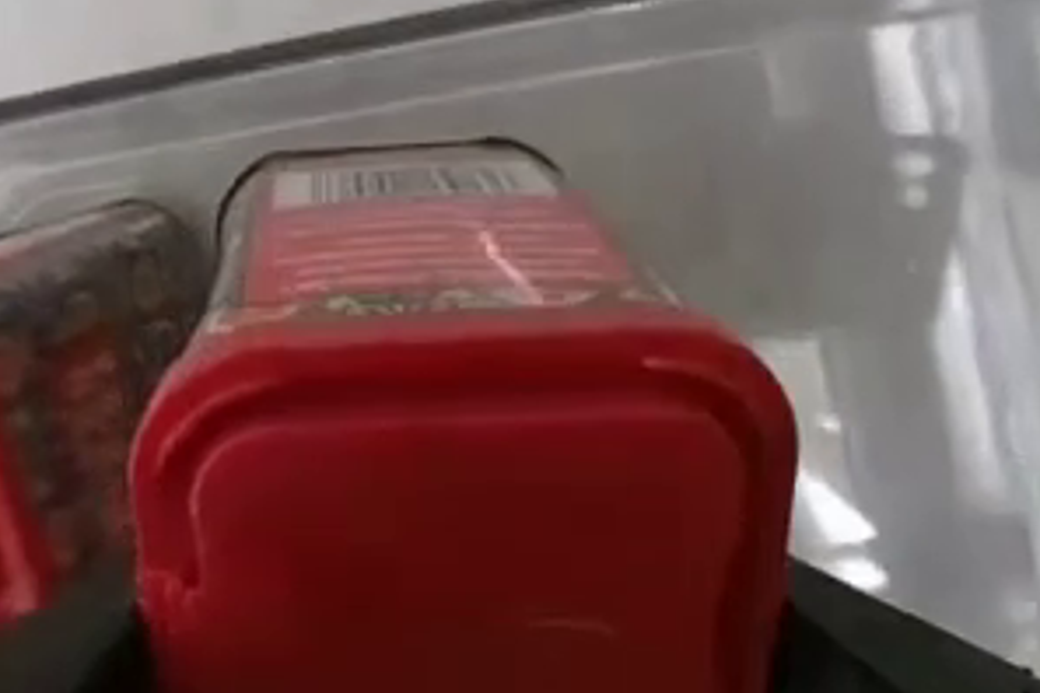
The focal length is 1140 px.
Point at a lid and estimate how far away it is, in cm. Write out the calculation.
Location: (190, 596)
Opposite edges: (167, 662), (766, 656)
Size in the image = √((766 − 167)² + (662 − 656)²) = 599 px
True size ≈ 4.5 cm
Distance from the camera = focal length × true size ÷ size in the image = 1140 × 4.5 ÷ 599 = 8.6 cm
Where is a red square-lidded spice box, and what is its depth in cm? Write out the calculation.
Location: (453, 561)
Opposite edges: (138, 577), (786, 577)
Size in the image = 786 − 138 = 648 px
True size ≈ 4.8 cm
Distance from the camera = focal length × true size ÷ size in the image = 1140 × 4.8 ÷ 648 = 8.4 cm
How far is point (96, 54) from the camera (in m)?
0.195
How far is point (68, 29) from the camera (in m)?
0.194
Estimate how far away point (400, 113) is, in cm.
18.7
